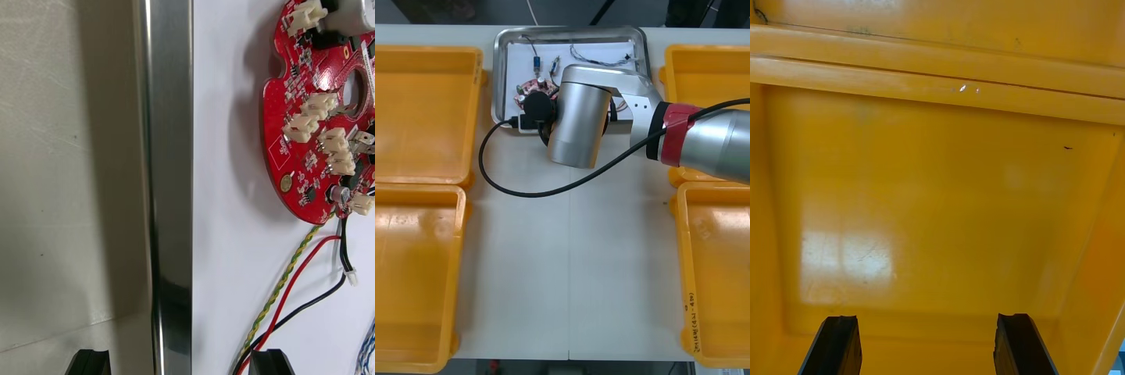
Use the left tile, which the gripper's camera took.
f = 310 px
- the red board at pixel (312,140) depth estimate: 0.110 metres
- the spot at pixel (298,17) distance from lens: 0.092 metres
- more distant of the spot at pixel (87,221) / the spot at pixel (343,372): the spot at pixel (343,372)
